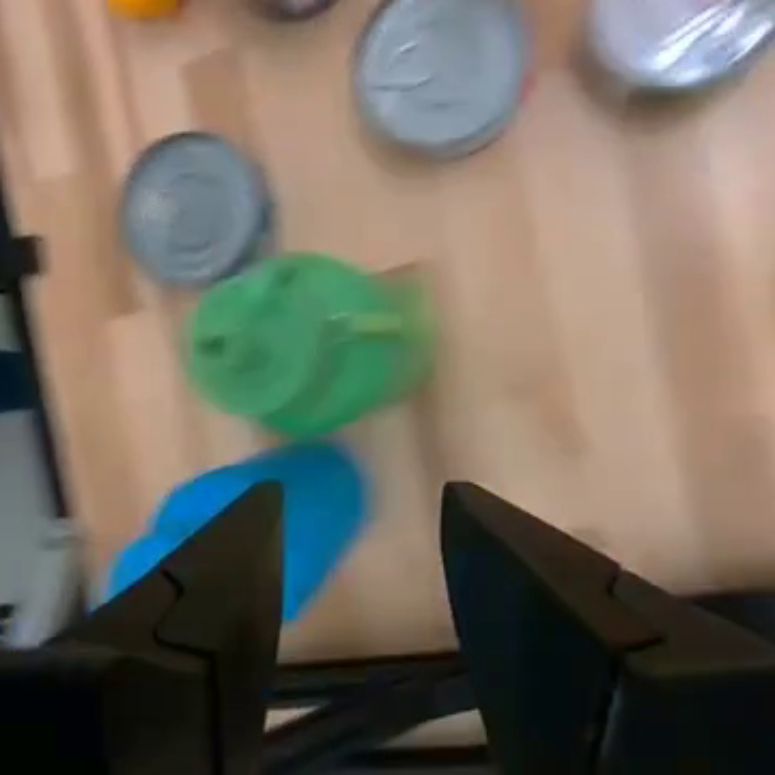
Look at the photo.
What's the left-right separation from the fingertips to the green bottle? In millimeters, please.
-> left: 7 mm
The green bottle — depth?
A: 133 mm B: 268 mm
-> B
